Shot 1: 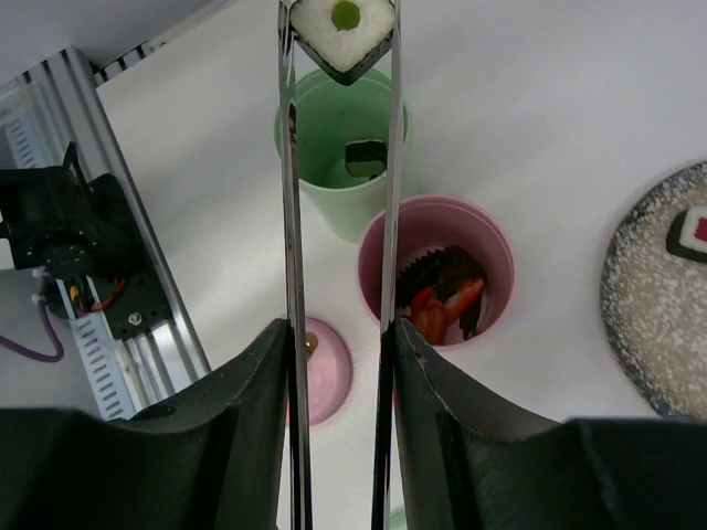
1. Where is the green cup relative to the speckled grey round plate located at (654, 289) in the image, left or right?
left
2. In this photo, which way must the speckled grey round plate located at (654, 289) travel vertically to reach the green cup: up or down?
up
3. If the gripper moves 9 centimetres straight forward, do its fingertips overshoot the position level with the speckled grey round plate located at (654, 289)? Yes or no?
No.
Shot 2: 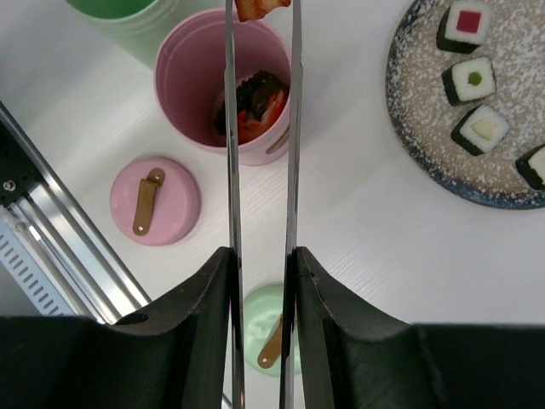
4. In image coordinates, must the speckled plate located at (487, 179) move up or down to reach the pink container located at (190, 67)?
up
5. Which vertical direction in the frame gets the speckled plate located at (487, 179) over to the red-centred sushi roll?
up
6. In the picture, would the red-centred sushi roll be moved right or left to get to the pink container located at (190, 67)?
left
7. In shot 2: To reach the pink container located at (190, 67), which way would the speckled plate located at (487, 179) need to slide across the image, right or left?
left
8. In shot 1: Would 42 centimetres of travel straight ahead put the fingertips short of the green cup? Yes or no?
No.
